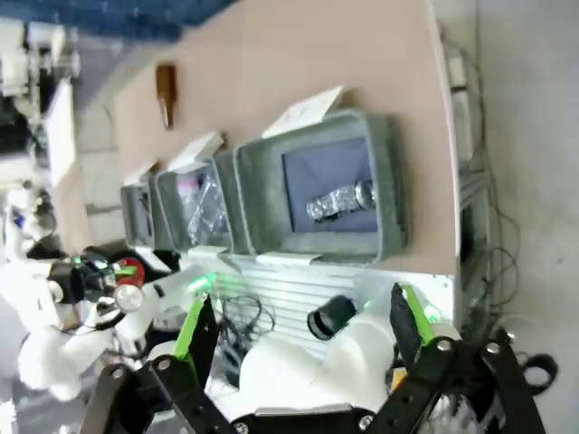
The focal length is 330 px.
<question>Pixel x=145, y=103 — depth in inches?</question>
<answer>39 inches</answer>
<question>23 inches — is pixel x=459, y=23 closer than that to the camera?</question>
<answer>no</answer>
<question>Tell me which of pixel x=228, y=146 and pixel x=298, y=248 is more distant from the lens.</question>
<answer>pixel x=228, y=146</answer>
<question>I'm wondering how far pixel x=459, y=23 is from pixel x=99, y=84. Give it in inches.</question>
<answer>145 inches</answer>
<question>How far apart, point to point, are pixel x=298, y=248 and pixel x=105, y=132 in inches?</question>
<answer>122 inches</answer>
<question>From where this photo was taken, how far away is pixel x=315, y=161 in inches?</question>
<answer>24 inches</answer>
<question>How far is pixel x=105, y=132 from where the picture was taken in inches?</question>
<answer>114 inches</answer>
